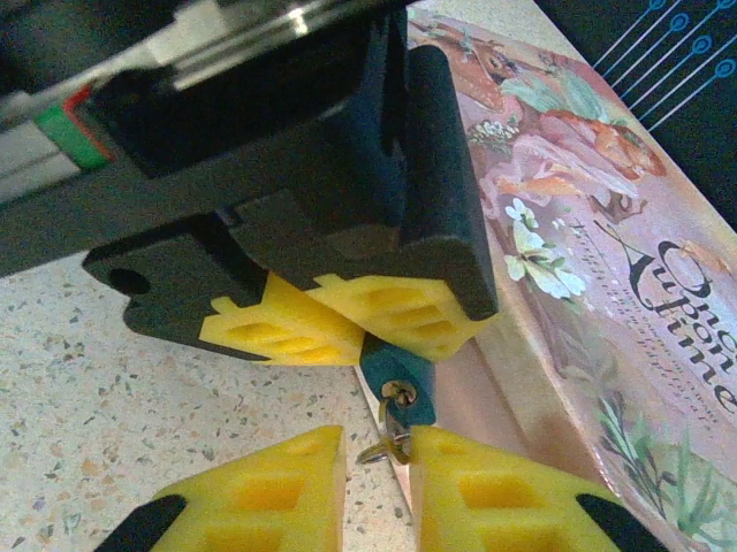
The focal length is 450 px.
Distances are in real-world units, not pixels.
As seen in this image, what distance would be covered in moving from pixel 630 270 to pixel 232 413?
149 millimetres

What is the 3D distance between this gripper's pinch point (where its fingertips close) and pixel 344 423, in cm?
8.1

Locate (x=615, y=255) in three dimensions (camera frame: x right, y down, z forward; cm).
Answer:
(8.7, -0.9, 15.9)

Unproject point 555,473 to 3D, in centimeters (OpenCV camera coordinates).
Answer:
(2.9, 3.0, 7.0)

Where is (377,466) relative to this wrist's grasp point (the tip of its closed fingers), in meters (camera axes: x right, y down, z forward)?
(0.001, 0.035, 0.075)

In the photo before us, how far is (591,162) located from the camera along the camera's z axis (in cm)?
18.6

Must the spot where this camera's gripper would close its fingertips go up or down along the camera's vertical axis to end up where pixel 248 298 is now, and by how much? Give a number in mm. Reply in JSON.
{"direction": "up", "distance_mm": 32}

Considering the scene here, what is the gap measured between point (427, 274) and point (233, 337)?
1.57 inches

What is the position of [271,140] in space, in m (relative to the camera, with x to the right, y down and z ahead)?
(-0.009, -0.013, 0.041)

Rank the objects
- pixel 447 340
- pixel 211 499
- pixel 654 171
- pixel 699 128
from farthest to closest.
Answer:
pixel 699 128
pixel 654 171
pixel 447 340
pixel 211 499

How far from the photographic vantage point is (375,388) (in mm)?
102

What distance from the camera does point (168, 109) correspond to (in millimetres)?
44

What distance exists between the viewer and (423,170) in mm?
62

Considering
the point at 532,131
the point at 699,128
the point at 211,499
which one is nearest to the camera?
the point at 211,499

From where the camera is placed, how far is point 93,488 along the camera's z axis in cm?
12.7

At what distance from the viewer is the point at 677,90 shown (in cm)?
50.8

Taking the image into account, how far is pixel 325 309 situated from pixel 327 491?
0.033 metres

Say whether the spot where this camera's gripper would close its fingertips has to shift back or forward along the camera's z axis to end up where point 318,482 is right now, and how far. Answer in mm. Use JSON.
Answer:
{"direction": "back", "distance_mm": 25}

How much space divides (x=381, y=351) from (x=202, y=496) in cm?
4.4

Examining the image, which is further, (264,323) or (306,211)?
(264,323)

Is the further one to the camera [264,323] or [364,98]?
[264,323]

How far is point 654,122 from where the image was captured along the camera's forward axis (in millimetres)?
531

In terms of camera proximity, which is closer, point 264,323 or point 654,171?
point 264,323

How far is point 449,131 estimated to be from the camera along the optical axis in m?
0.069

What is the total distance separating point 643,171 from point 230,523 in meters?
0.222

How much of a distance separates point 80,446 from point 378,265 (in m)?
0.124

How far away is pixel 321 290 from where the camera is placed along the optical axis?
6.3 centimetres
